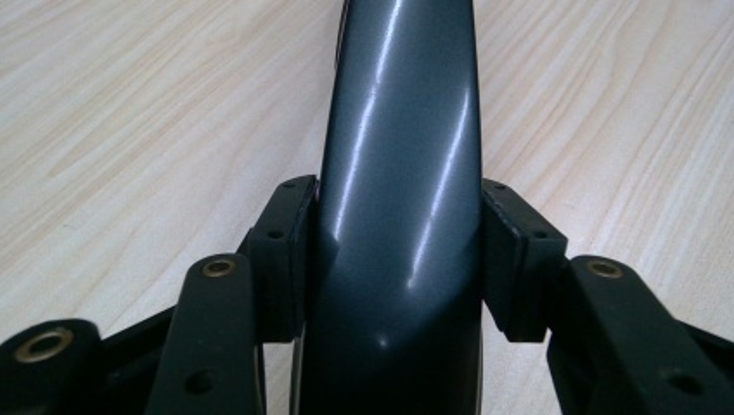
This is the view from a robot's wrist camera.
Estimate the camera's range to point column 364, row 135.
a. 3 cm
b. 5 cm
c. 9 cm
c

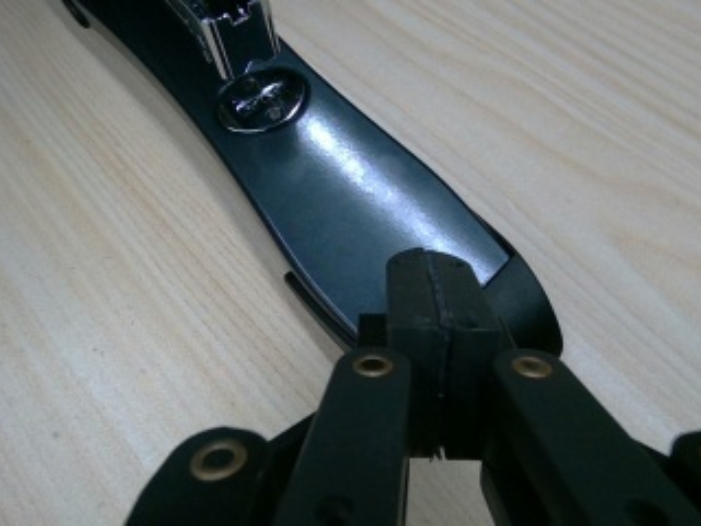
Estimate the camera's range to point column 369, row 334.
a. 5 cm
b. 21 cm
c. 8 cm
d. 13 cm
c

